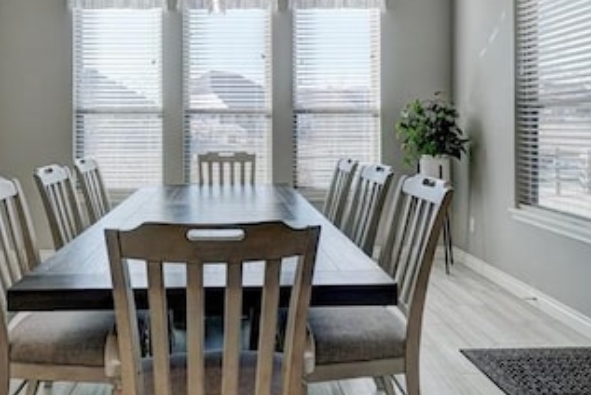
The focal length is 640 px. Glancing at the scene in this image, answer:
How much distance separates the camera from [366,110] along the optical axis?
568 centimetres

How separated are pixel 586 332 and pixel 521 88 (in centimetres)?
165

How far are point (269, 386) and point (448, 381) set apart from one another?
170 cm

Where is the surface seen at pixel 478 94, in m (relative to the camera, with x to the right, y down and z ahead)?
(1.43, -0.83, 5.20)

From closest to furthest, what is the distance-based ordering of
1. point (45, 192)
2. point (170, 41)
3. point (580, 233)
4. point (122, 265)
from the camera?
point (122, 265), point (45, 192), point (580, 233), point (170, 41)

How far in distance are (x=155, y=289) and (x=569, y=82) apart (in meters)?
3.22

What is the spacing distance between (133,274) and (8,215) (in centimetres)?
73

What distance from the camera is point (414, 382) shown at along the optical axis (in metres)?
2.29

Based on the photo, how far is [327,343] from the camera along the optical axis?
2204 millimetres

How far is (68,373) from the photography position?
209 cm

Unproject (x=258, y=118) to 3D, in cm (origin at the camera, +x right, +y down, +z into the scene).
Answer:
(-33, -70, 558)

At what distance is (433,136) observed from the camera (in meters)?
5.08

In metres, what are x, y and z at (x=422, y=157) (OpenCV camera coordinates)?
(0.98, -0.33, 5.18)

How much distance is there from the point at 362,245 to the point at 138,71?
3.27 meters

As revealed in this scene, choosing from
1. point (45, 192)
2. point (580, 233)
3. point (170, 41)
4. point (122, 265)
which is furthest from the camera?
point (170, 41)

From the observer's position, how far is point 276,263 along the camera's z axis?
1553 millimetres

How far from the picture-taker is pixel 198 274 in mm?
1504

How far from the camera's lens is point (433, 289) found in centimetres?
469

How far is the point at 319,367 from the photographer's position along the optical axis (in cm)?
216

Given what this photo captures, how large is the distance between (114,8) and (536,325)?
3974 mm

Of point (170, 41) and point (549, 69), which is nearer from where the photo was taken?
point (549, 69)

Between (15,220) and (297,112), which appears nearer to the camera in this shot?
(15,220)

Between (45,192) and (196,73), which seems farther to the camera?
(196,73)
